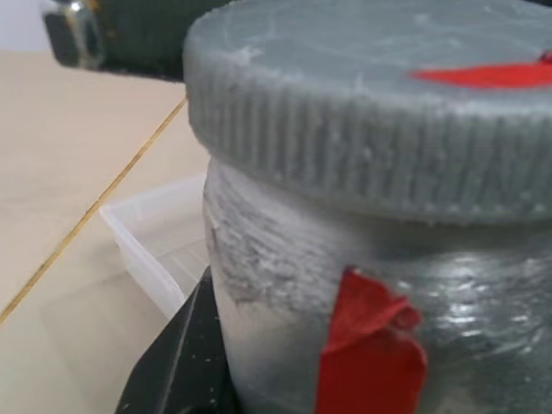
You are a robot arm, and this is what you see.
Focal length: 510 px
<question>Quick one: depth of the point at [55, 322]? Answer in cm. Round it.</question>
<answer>Roughly 29 cm from the viewpoint.</answer>
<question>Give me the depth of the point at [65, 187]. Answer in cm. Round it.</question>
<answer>42 cm.</answer>
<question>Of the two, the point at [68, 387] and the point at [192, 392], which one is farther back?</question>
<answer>The point at [68, 387] is farther.</answer>
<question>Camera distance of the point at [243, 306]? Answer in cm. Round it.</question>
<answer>Approximately 6 cm.</answer>
